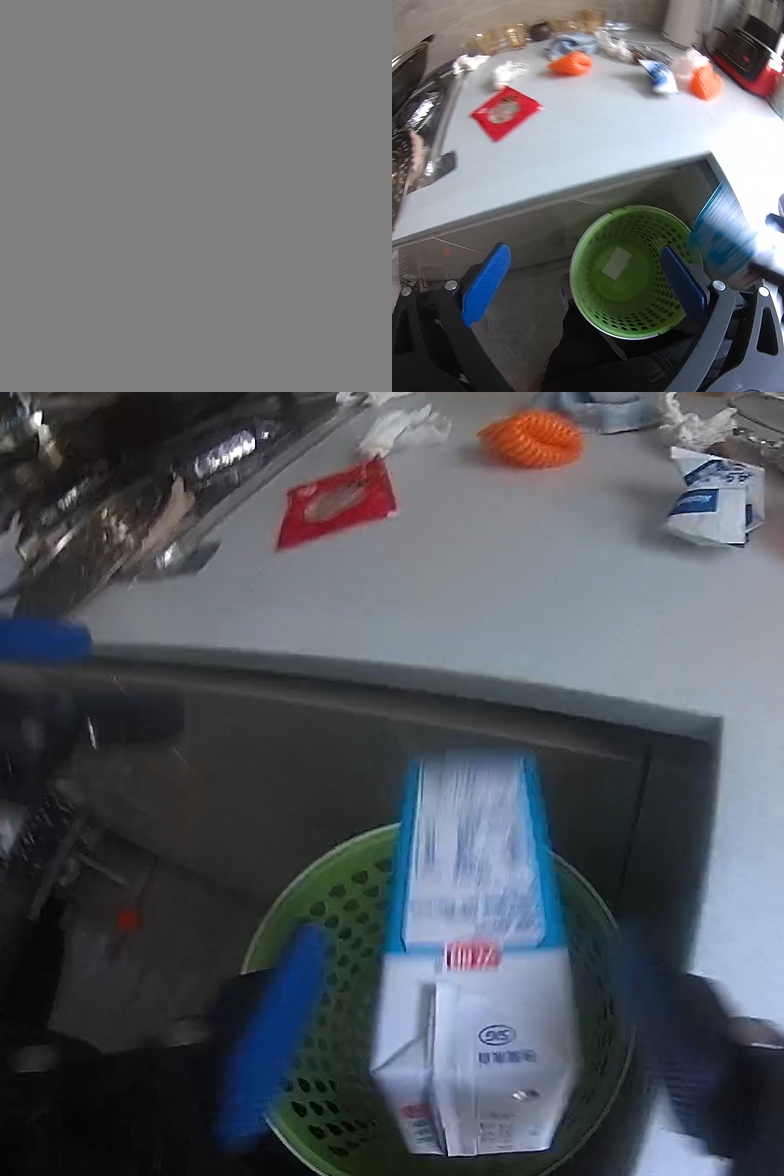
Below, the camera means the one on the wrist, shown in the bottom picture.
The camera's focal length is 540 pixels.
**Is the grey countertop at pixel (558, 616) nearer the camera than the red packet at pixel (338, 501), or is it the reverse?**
The grey countertop.

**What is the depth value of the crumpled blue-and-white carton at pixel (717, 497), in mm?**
235 mm.

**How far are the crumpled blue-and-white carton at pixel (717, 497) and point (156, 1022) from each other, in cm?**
139.3 cm.

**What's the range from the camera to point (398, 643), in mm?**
272 mm.

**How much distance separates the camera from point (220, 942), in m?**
1.210 m.

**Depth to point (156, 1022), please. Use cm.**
114.1 cm.

